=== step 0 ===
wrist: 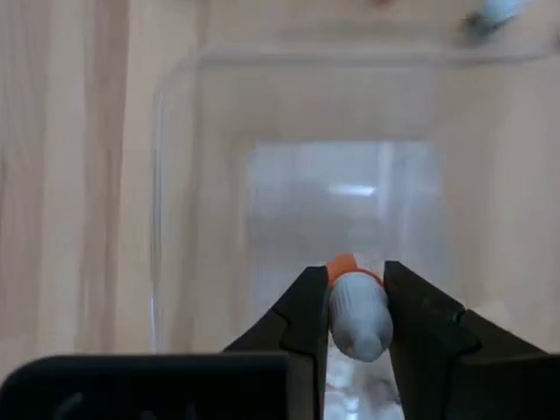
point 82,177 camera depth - 242 mm
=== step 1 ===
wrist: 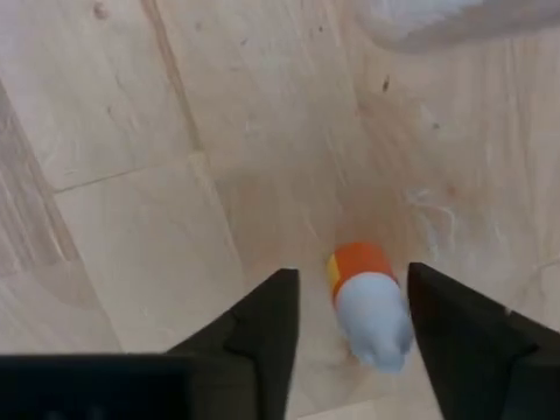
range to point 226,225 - 117 mm
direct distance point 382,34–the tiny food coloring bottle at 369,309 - 73 mm
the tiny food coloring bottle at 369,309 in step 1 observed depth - 87 mm
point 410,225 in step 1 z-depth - 114 mm
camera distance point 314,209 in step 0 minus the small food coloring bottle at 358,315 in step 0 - 153 mm
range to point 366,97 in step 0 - 232 mm
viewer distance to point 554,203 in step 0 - 228 mm
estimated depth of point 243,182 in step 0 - 238 mm
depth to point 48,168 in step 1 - 114 mm
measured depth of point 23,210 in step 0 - 245 mm
